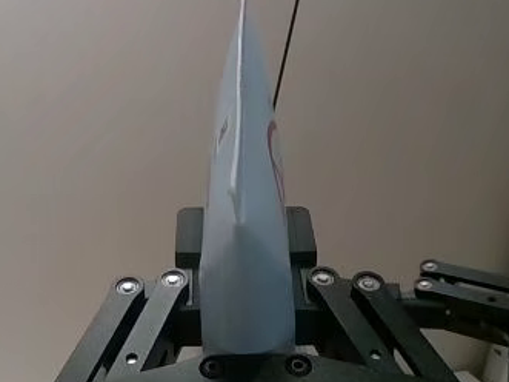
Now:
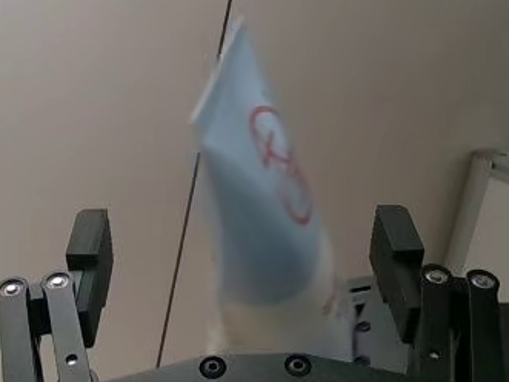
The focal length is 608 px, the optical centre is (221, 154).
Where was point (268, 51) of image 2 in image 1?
[338, 39]
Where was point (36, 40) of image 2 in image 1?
[107, 28]
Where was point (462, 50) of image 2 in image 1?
out of view
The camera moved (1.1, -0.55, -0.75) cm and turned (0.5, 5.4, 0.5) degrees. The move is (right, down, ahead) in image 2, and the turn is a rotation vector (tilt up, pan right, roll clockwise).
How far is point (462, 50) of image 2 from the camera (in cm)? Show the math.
Same point in image 1: out of view, so can't triangulate
Depth ≈ 79.9 cm
